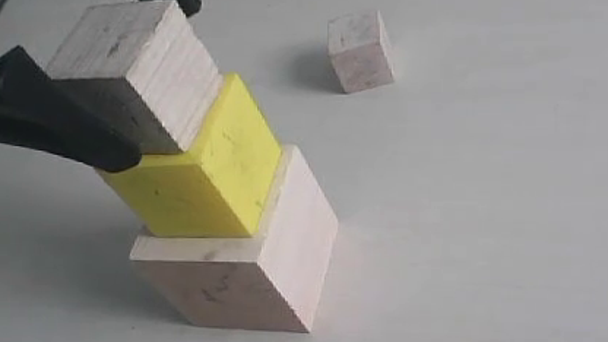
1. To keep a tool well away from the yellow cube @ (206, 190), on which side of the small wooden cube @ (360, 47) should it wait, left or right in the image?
right
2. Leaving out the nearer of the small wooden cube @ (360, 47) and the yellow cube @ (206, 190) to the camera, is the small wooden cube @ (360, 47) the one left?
yes
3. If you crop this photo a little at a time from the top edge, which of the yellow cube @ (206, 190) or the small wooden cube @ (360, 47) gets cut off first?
the small wooden cube
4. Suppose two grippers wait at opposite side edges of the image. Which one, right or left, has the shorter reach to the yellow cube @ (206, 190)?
left
